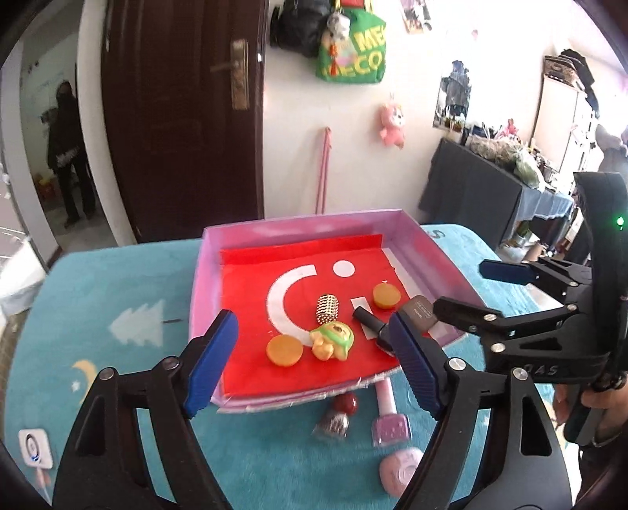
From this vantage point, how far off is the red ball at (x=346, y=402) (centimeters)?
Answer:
19.1 centimeters, roughly.
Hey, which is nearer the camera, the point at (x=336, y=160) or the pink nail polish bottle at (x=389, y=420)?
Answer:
Looks like the pink nail polish bottle at (x=389, y=420).
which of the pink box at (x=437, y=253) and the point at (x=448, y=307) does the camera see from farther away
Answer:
The farther one is the pink box at (x=437, y=253).
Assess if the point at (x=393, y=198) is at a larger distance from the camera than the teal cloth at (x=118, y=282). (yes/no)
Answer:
yes
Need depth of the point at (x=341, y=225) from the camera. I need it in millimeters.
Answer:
It's 366 millimeters away.
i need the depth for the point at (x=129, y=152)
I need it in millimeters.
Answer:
The depth is 824 millimeters.
